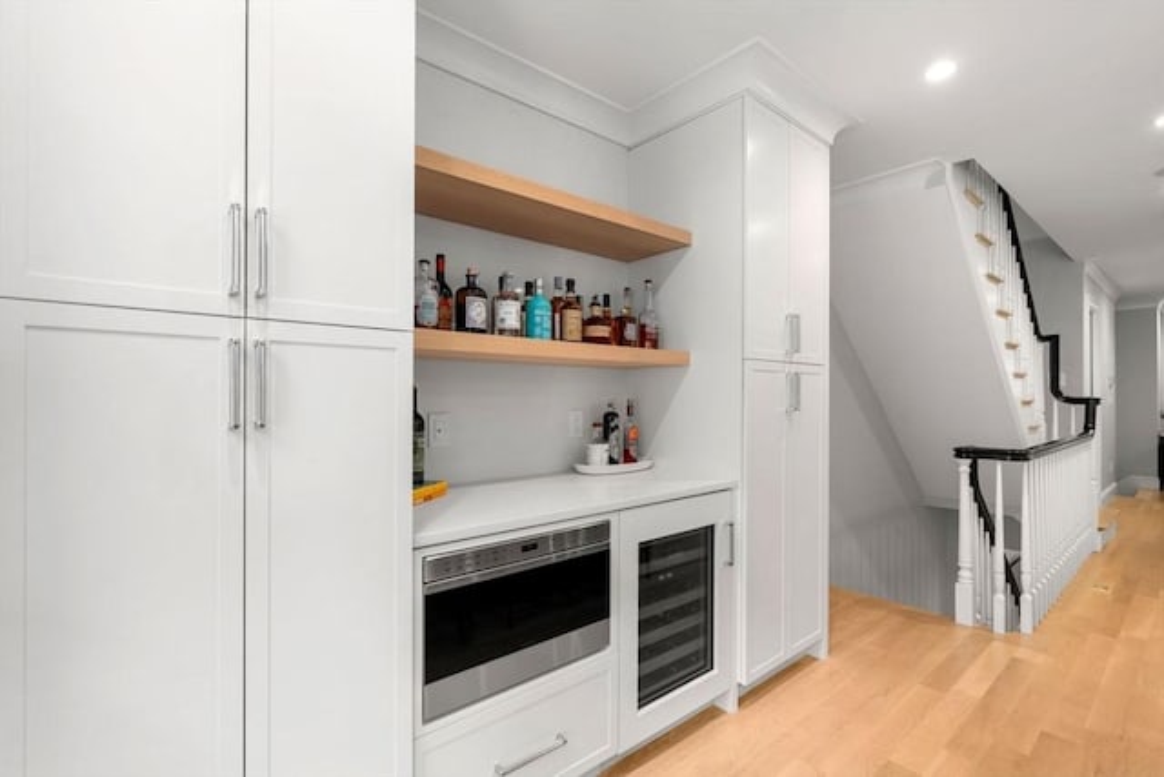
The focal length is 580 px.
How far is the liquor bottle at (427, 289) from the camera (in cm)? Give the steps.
Edges: (427, 259), (427, 327)
Real size ≈ 21.9 cm
Size in the image = 327 - 259 = 68 px
Depth = focal length × real size / size in the image = 580 × 21.9 / 68 = 186.8 cm
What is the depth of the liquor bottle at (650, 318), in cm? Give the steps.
Edges: (649, 279), (649, 348)
Real size ≈ 30.0 cm
Size in the image = 348 - 279 = 69 px
Depth = focal length × real size / size in the image = 580 × 30.0 / 69 = 252.2 cm
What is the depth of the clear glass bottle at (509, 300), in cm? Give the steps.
Edges: (507, 272), (507, 336)
Real size ≈ 22.4 cm
Size in the image = 336 - 272 = 64 px
Depth = focal length × real size / size in the image = 580 × 22.4 / 64 = 203.0 cm
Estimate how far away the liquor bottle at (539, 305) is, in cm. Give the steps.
Edges: (538, 278), (538, 339)
Real size ≈ 22.6 cm
Size in the image = 339 - 278 = 61 px
Depth = focal length × real size / size in the image = 580 × 22.6 / 61 = 214.9 cm
